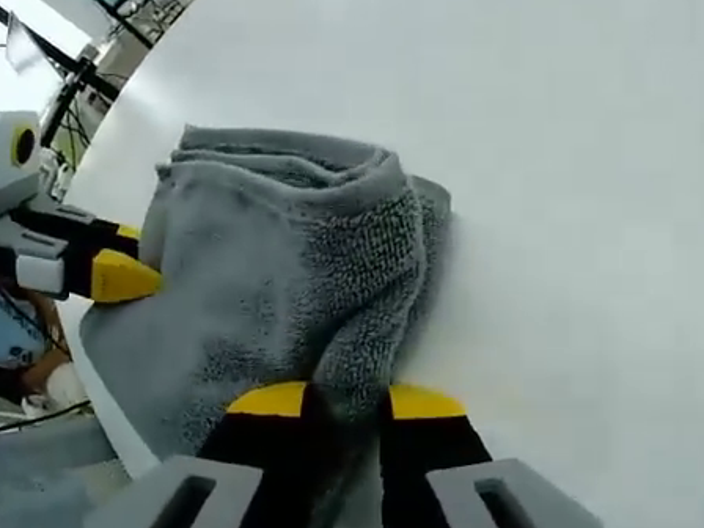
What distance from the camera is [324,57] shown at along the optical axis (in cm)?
20.9

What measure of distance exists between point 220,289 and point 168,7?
3.560 meters

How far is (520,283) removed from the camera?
0.117 m

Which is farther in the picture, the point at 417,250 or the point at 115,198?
the point at 115,198

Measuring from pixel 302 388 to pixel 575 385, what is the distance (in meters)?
0.099

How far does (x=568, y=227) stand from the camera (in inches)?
4.46

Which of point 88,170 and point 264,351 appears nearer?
point 264,351

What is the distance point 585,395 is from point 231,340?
141 mm

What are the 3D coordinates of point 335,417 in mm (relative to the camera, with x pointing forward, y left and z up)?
(104, 5, -52)

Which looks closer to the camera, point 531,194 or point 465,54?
point 531,194

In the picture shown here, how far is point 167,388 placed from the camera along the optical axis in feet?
0.439

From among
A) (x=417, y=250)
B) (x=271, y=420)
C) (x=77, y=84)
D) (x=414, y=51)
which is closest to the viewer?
(x=271, y=420)

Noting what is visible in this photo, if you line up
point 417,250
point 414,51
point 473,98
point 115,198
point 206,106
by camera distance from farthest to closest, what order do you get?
point 115,198 > point 206,106 > point 414,51 > point 473,98 > point 417,250

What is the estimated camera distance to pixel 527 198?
4.88 inches

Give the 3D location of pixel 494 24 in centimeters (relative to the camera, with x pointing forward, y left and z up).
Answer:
(15.3, -9.2, 14.6)

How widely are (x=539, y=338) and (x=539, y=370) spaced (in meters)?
0.012

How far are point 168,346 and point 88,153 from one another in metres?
0.591

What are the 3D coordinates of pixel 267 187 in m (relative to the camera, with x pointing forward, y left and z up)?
(0.124, 0.033, 0.030)

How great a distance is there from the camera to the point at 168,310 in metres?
0.151

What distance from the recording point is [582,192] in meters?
0.113

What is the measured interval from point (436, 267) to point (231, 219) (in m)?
0.091

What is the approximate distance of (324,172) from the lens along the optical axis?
12.1 cm

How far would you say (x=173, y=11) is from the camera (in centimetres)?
211.6
